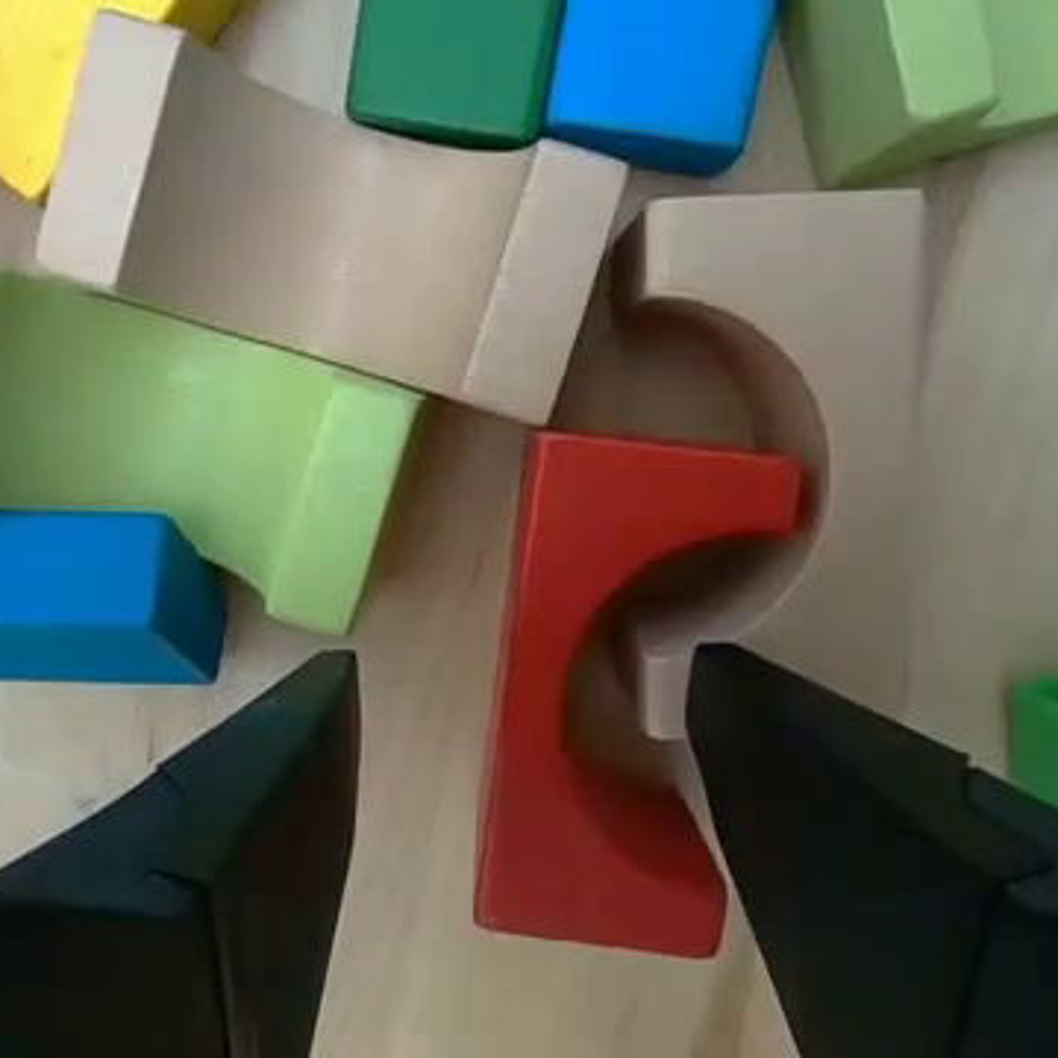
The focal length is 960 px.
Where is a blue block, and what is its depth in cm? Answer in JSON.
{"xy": [656, 57], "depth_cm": 10.4}
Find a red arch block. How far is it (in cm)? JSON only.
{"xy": [598, 877], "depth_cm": 10.3}
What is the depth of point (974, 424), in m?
0.12
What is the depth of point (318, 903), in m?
0.08
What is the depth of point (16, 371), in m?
0.11
